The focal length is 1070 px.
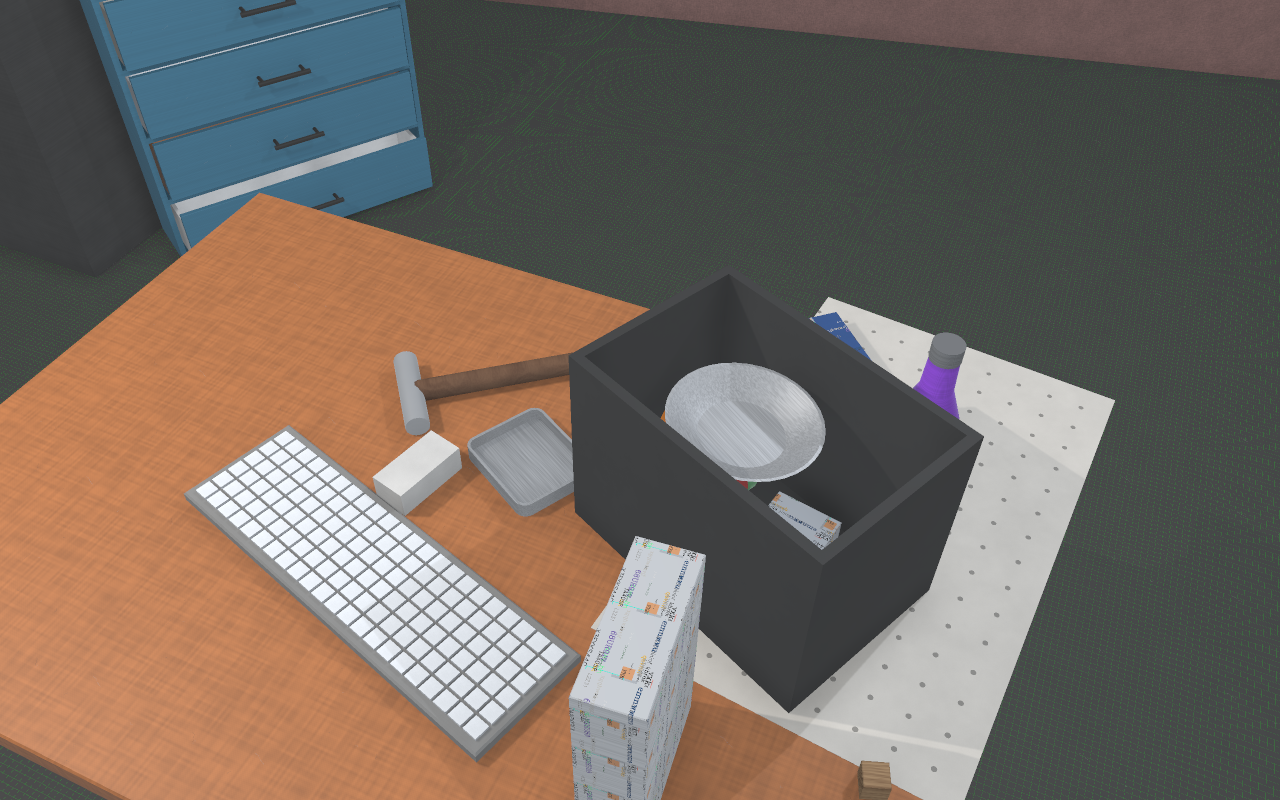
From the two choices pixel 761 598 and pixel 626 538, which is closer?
pixel 761 598

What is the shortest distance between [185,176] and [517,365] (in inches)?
56.01

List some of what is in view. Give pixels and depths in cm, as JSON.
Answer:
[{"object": "plate", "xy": [747, 420], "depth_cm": 99.3}, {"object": "block", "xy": [874, 780], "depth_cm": 88.2}]

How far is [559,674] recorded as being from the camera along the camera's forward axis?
958 mm

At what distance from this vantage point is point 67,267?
2396mm

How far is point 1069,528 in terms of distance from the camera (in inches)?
75.88

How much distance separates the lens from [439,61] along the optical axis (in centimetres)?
309.8

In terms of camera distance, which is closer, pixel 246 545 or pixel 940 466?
pixel 940 466

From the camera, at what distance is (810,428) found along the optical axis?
97.6 centimetres

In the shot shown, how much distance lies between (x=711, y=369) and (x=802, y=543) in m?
0.251

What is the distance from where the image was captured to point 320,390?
1.224 m

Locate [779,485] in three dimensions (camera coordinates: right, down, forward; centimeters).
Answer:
(14.7, 9.0, 113.1)

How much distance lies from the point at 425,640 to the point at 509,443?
261mm

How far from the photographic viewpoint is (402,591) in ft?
3.322

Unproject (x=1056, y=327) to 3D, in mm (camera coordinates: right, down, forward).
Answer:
(900, -157, 2316)

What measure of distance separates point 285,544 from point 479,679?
0.253 metres

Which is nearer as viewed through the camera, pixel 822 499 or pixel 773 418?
pixel 773 418

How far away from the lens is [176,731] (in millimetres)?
927
